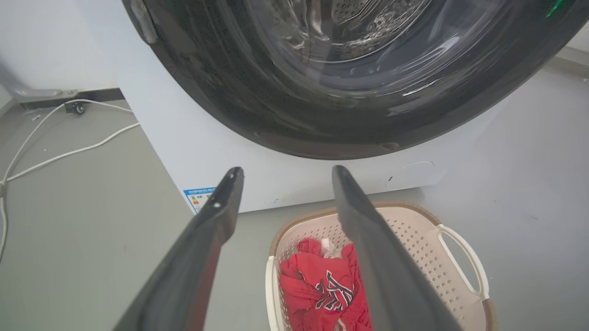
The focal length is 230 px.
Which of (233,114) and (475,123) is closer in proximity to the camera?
(233,114)

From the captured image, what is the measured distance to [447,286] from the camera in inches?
14.29

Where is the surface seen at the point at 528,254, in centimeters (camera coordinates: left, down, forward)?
(-55.3, 22.8, 49.9)

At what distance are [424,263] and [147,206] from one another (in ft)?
2.11

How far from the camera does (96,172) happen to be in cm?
64.7

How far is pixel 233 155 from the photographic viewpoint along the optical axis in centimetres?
37.5

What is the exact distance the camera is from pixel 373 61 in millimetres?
324

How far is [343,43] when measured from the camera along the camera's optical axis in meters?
0.32

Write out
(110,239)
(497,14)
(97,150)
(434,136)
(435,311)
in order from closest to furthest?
(435,311)
(497,14)
(434,136)
(110,239)
(97,150)

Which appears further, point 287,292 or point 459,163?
point 459,163

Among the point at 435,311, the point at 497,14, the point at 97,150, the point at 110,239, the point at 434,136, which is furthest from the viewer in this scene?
the point at 97,150

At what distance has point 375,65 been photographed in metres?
0.32

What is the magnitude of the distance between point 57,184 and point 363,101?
0.85 meters

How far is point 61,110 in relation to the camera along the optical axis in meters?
0.84

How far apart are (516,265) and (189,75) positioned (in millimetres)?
747

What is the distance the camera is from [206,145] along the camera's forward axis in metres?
0.35

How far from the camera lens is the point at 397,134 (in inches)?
13.44

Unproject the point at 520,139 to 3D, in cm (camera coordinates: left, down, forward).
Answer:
(-79.2, -6.4, 75.1)

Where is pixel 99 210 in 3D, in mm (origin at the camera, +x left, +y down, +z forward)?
(503, 135, 564)

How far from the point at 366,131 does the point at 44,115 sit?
117.9 centimetres

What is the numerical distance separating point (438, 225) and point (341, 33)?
347 millimetres

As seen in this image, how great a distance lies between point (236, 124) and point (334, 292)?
308mm
